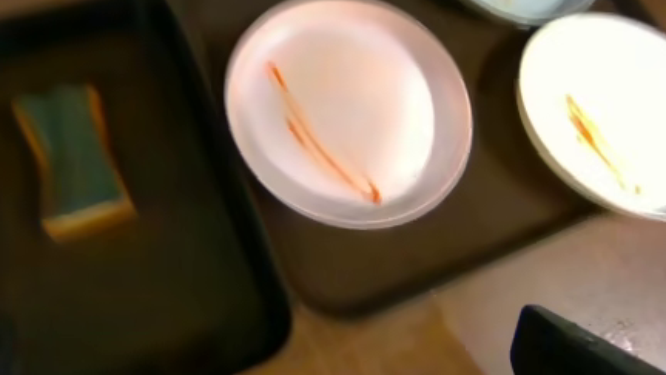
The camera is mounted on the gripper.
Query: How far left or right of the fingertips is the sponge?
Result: Left by 11.5 centimetres.
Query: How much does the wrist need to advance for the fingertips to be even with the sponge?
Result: ~19.9 centimetres.
